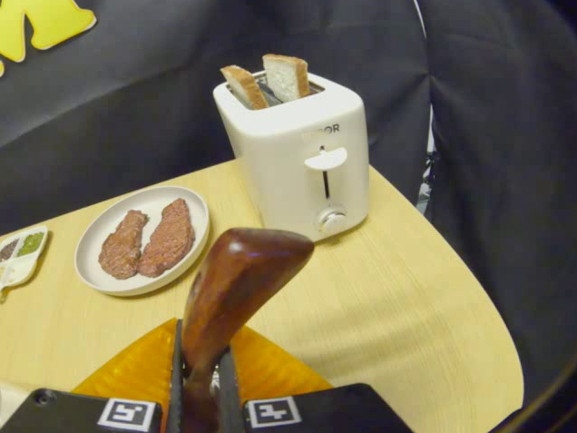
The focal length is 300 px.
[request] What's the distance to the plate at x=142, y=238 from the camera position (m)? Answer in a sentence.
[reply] The camera sees the plate at x=142, y=238 at a depth of 0.365 m.
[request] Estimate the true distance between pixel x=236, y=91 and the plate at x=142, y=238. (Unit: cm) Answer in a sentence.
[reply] The actual distance between pixel x=236, y=91 and the plate at x=142, y=238 is close to 25.4 cm.
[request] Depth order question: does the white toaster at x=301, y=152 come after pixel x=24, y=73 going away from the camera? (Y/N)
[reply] N
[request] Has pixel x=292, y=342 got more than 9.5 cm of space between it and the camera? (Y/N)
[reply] Y
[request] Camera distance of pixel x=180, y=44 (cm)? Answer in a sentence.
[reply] Looking through the camera, pixel x=180, y=44 is about 44.0 cm away.
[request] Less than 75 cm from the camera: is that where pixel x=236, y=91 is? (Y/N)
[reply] Y
